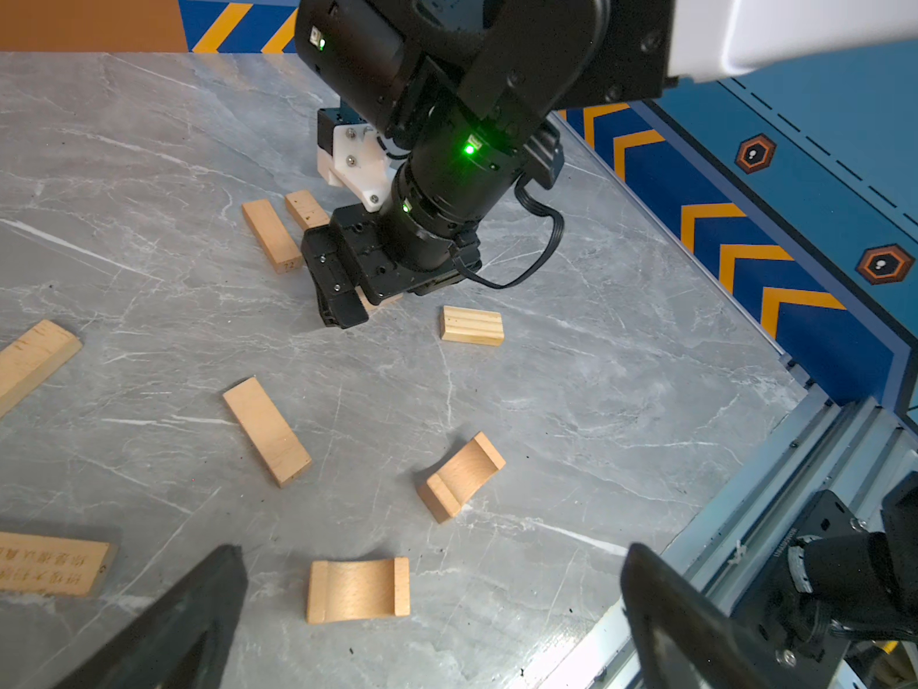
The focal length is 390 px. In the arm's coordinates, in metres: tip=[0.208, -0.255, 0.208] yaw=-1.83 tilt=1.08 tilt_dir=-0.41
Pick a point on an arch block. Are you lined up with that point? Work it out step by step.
Arch block: at (357, 590)
Spot straight below the gripper: (345, 605)
Error right in the picture ≈ 0.006 m
Error up in the picture ≈ 0.007 m
Picture right, in the arm's axes = (cos(yaw), sin(yaw)) = (cos(-1.83), sin(-1.83)) = (-0.256, -0.967)
Picture up, in the arm's axes = (-sin(yaw), cos(yaw)) = (0.967, -0.256)
Move = error right * picture right + error up * picture up = 0.006 * (-0.256, -0.967) + 0.007 * (0.967, -0.256) = (0.005, -0.008) m
Goal = tip + move = (0.208, -0.255) + (0.005, -0.008) = (0.213, -0.263) m
Length of the move = sqrt(0.005^2 + (-0.008)^2) = 0.009 m
Lined up (within 0.02 m)? 0.009 < 0.02, so yes
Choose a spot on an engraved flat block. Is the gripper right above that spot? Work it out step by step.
Engraved flat block: at (18, 560)
Spot straight below the gripper: (345, 605)
Error right in the picture ≈ -0.176 m
Error up in the picture ≈ 0.019 m
Picture right, in the arm's axes = (cos(yaw), sin(yaw)) = (cos(-1.83), sin(-1.83)) = (-0.256, -0.967)
Picture up, in the arm's axes = (-sin(yaw), cos(yaw)) = (0.967, -0.256)
Move = error right * picture right + error up * picture up = -0.176 * (-0.256, -0.967) + 0.019 * (0.967, -0.256) = (0.063, 0.165) m
Goal = tip + move = (0.208, -0.255) + (0.063, 0.165) = (0.271, -0.090) m
Length of the move = sqrt(0.063^2 + 0.165^2) = 0.177 m
Lined up (within 0.02 m)? 0.177 >= 0.02, so no
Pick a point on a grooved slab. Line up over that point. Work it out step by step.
Grooved slab: at (472, 325)
Spot straight below the gripper: (345, 605)
Error right in the picture ≈ 0.093 m
Error up in the picture ≈ 0.211 m
Picture right, in the arm's axes = (cos(yaw), sin(yaw)) = (cos(-1.83), sin(-1.83)) = (-0.256, -0.967)
Picture up, in the arm's axes = (-sin(yaw), cos(yaw)) = (0.967, -0.256)
Move = error right * picture right + error up * picture up = 0.093 * (-0.256, -0.967) + 0.211 * (0.967, -0.256) = (0.180, -0.144) m
Goal = tip + move = (0.208, -0.255) + (0.180, -0.144) = (0.388, -0.399) m
Length of the move = sqrt(0.180^2 + (-0.144)^2) = 0.231 m
Already lined up (within 0.02 m)? 0.231 >= 0.02, so no
